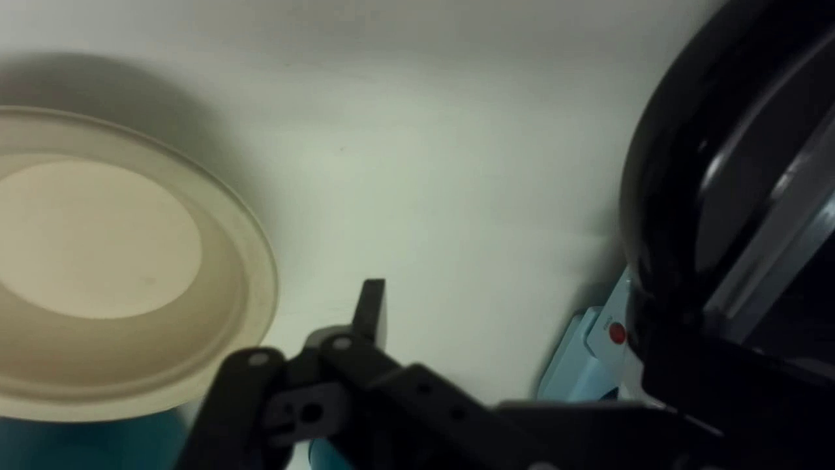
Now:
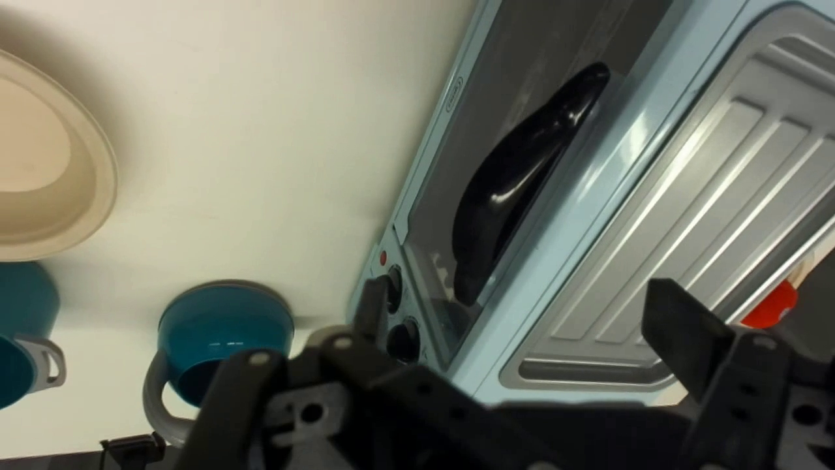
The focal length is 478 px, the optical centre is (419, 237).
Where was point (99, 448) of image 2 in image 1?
out of view
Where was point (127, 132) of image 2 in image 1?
[275, 214]
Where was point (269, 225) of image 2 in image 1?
[448, 305]
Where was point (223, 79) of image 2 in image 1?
[405, 118]
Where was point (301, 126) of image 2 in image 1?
[501, 168]
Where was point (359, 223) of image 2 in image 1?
[559, 284]
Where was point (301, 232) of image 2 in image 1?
[486, 307]
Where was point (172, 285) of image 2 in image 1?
hidden
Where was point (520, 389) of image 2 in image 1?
out of view
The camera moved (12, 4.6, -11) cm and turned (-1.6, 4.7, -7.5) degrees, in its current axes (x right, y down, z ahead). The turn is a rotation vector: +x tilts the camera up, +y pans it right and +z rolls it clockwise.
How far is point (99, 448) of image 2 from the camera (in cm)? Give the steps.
In image 1: out of view, so can't triangulate
Estimated depth ≈ 55.8 cm
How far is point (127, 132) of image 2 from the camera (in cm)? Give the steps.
In image 1: (275, 214)
Lens distortion: small
Corrected for the turn = (275, 214) rotated by (1.6, -4.7, 7.5) degrees = (236, 178)
Disparity in x = 236 - 127 = 109 px
Pixels from centre = 236 - 419 = -183 px
Depth = (focal length · move right - pixels from centre · move ahead) / disparity = (478 · 12 - (-183) · (-11)) / 109 = (5736 - 2013) / 109 = 3723 / 109 = 34.2 cm
